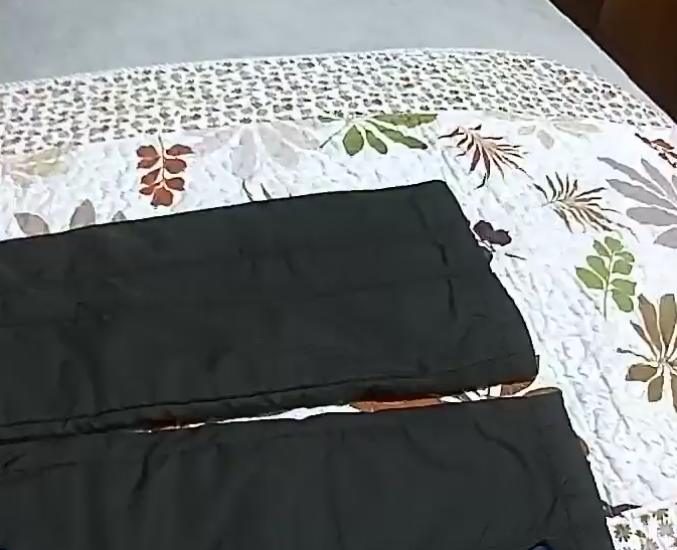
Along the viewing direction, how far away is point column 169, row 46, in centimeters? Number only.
78.9

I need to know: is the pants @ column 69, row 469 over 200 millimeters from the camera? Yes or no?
Yes

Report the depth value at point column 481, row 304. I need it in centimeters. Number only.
45.7

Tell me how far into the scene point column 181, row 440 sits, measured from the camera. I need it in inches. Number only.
13.8

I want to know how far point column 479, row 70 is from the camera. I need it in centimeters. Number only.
79.5

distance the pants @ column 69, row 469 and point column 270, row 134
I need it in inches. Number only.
16.4

